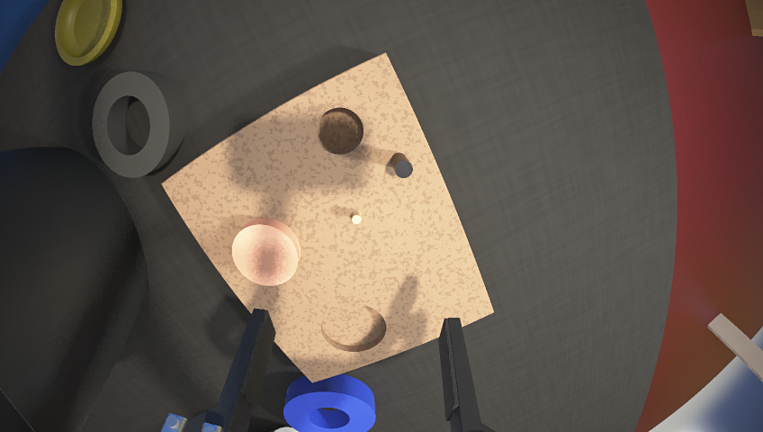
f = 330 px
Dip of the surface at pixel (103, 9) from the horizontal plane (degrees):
0
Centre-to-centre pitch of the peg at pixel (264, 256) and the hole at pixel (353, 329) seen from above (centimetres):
7.0
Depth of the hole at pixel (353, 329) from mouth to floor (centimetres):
0.6
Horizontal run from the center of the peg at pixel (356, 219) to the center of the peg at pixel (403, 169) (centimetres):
3.3
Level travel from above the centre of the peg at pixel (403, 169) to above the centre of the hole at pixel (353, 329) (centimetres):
10.4
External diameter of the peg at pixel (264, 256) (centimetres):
3.5
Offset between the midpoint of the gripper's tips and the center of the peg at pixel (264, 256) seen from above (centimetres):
4.7
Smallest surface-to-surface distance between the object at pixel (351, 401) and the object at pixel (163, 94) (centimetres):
17.6
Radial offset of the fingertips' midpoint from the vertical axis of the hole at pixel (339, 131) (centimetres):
7.2
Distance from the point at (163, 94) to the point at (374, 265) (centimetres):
14.2
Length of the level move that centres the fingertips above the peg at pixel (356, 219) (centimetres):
3.1
